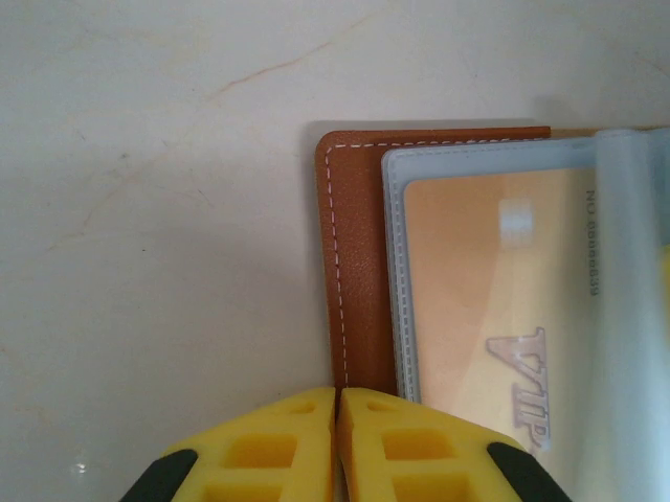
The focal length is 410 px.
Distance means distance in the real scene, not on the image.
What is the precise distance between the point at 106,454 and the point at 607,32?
14.6cm

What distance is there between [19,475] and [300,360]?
0.182ft

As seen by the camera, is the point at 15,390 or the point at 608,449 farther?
the point at 608,449

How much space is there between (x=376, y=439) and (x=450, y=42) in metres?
0.082

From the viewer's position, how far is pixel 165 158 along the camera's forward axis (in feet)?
0.256

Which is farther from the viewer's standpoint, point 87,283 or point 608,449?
point 608,449

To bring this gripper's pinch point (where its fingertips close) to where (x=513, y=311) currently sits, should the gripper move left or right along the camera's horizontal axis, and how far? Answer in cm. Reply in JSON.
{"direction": "right", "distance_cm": 3.6}

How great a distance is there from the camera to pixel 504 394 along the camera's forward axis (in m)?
0.088

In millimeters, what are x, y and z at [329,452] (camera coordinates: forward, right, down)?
(63, -1, 31)

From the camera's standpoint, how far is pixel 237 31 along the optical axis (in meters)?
0.079

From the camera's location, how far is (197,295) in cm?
8.1

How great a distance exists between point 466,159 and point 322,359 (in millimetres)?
51

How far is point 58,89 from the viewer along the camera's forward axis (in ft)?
0.239

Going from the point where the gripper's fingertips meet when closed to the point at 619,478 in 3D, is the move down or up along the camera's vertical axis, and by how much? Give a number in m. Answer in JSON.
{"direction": "down", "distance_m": 0.020}

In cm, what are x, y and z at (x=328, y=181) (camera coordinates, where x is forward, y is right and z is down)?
(8.4, -0.1, -1.4)

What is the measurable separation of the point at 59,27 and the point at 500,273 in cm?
9.5

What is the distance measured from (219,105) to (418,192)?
0.042m

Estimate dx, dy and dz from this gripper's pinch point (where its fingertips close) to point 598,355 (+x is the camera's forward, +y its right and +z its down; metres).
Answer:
(0.001, 0.059, -0.011)

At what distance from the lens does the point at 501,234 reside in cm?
8.5

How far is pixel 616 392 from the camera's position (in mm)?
95

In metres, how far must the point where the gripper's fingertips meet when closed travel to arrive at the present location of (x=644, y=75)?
0.110

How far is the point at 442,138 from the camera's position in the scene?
0.090 metres

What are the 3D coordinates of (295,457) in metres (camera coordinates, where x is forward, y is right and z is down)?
(0.062, -0.006, 0.031)

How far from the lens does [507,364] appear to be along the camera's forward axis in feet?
0.288

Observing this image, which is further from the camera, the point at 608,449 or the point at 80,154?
the point at 608,449
